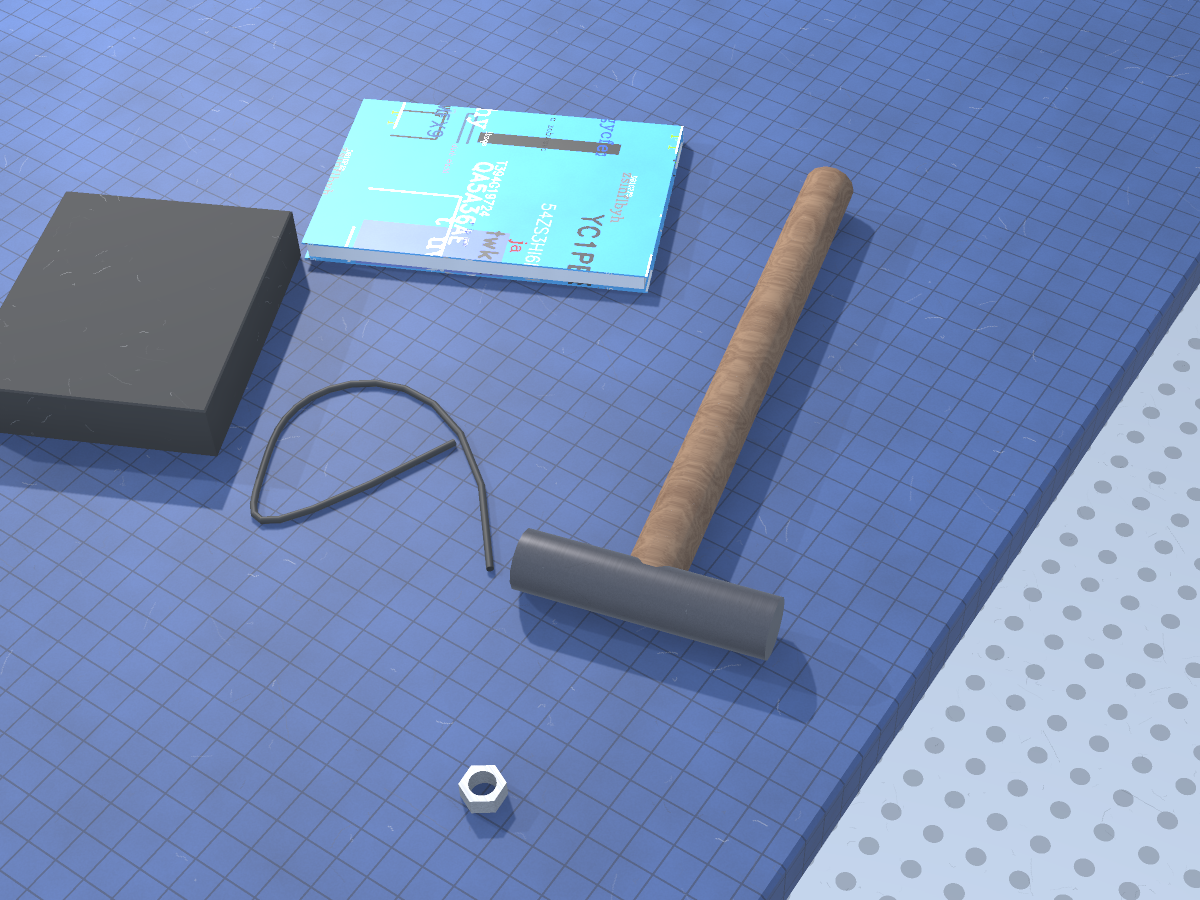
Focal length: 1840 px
straight-line distance the hammer located at x=702, y=469 to the spot at x=746, y=861:
176 mm
the spot at x=390, y=236 observed depth:
914 mm
the book located at x=499, y=195 depth estimate:
933 mm
spatial distance the nut located at x=480, y=777 to the book located at x=499, y=195:
340 mm
the nut located at x=480, y=777 camera depth:
709 mm
the spot at x=306, y=257 camera range:
921 mm
the hammer located at x=702, y=469 distance to camera:
785 mm
